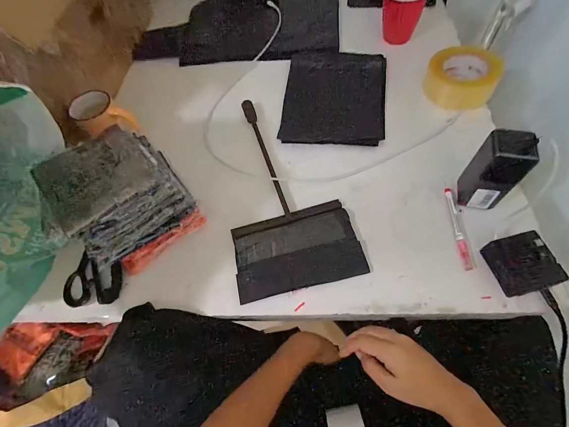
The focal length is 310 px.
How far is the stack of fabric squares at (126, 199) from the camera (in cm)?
45.6
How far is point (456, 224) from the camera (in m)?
0.48
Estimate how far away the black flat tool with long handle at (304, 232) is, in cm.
54.8
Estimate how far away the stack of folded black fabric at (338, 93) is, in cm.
64.1
